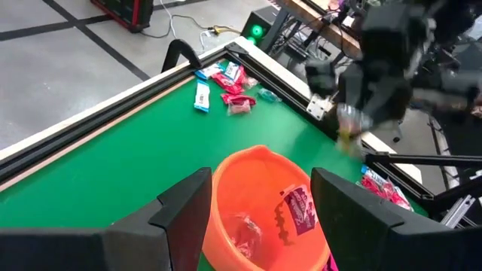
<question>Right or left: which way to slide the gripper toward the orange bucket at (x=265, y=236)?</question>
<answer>Right.</answer>
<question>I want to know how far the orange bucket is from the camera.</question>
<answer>15.2 in.</answer>
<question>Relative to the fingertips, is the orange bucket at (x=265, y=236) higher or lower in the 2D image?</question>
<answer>Lower.</answer>
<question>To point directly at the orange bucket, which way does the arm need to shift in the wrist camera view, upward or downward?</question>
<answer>Down.</answer>
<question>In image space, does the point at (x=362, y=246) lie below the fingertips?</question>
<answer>Yes.</answer>
